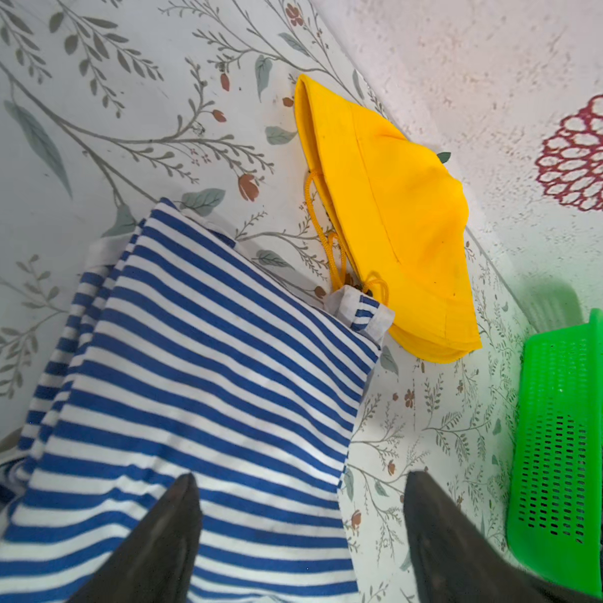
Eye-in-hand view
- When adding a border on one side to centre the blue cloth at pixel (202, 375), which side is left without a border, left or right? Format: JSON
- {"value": "right"}
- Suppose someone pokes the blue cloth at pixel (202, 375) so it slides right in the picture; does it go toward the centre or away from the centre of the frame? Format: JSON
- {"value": "toward the centre"}
